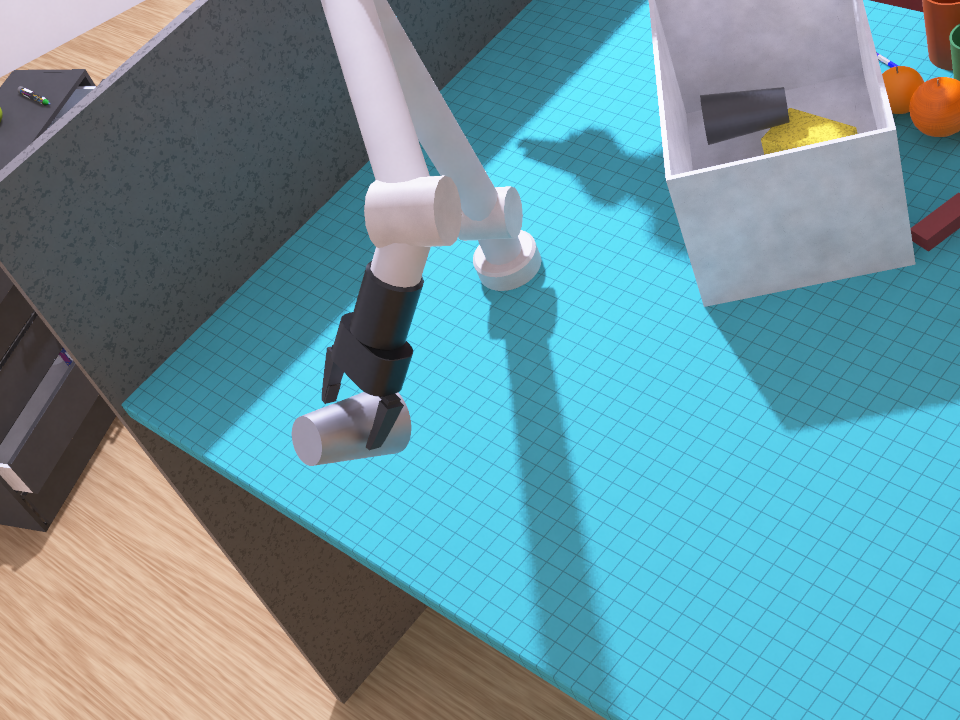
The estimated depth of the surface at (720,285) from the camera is 1.86 meters.
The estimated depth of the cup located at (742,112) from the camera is 1.97 meters.
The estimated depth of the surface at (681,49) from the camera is 2.05 meters.
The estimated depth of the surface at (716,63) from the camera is 2.07 meters.
